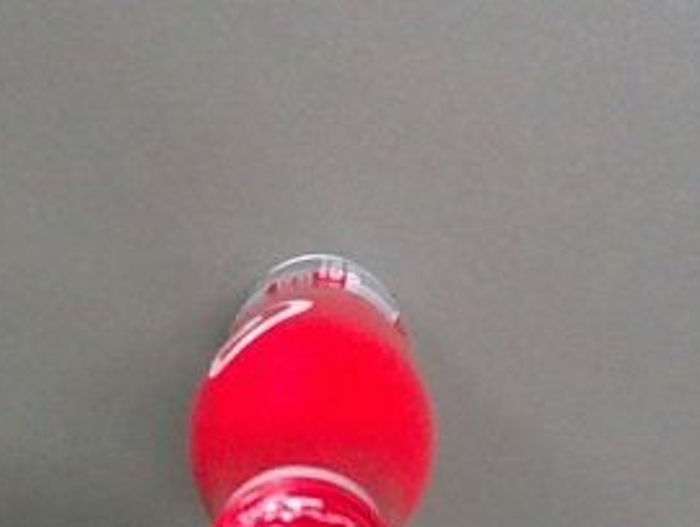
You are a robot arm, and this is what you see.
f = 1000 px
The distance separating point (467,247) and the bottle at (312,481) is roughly 18.3cm.
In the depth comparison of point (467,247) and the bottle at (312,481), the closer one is the bottle at (312,481).
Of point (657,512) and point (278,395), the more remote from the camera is point (657,512).
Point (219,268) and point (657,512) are 16.8cm apart.
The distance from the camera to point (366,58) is 30.8cm.
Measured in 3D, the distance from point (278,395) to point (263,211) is 14.1cm.
